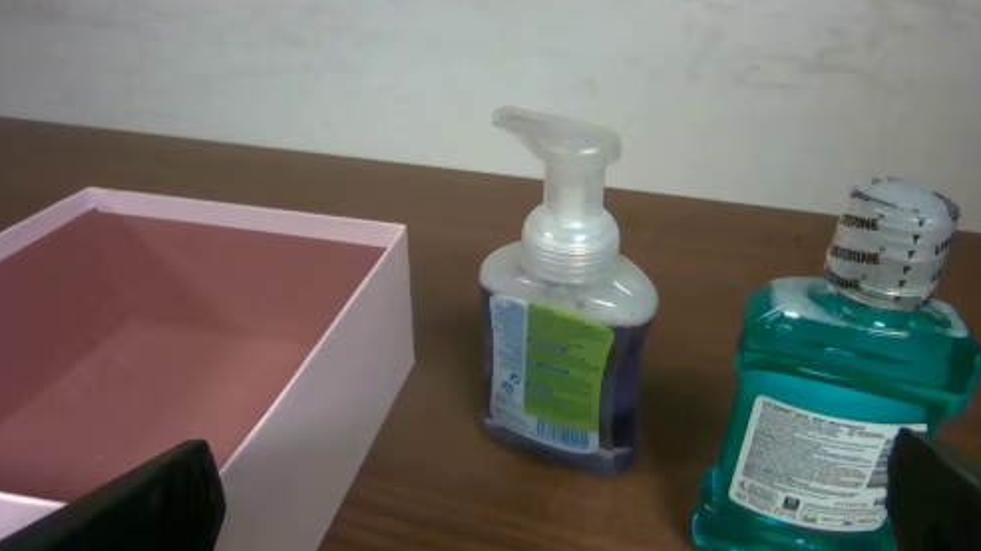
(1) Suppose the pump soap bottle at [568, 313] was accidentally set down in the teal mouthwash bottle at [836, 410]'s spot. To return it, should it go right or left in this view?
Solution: Left.
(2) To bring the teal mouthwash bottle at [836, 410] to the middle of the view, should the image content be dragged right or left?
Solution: Left.
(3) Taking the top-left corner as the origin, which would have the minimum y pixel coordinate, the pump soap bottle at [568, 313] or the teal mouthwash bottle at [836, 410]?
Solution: The pump soap bottle.
